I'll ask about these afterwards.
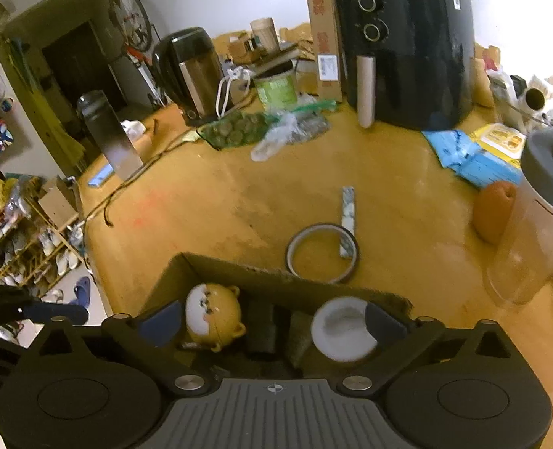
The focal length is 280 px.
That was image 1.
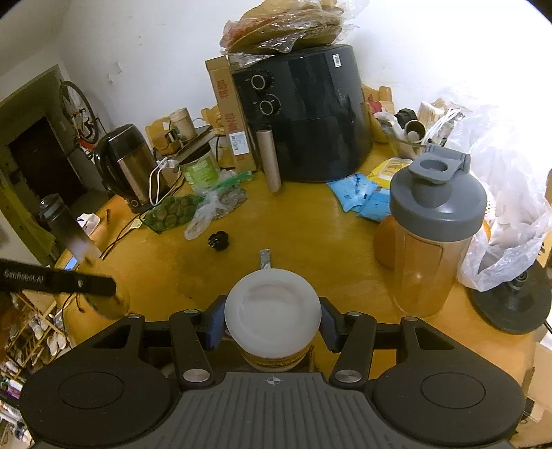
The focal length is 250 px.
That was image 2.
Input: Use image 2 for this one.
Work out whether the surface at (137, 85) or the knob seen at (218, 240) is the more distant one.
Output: the surface at (137, 85)
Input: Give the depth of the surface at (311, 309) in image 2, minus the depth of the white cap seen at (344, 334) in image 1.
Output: -8.2 cm
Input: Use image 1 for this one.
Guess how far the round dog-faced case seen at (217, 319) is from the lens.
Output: approx. 24.3 cm
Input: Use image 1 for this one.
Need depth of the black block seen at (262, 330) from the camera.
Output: approx. 24.0 cm
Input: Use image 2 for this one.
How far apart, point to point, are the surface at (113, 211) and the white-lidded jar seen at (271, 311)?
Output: approx. 95.1 cm
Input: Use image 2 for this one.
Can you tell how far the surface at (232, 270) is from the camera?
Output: approx. 43.5 cm
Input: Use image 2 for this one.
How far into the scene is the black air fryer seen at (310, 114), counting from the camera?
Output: approx. 45.0 cm
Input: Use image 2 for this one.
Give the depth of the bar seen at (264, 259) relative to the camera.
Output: approx. 41.9 cm
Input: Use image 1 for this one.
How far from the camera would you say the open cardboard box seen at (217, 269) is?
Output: approx. 28.4 cm
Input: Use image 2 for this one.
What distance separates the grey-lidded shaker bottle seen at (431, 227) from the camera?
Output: approx. 16.8 cm
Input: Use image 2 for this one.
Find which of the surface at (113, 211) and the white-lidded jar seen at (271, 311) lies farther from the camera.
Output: the surface at (113, 211)
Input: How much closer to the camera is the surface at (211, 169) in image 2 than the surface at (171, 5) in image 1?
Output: 77.4 cm
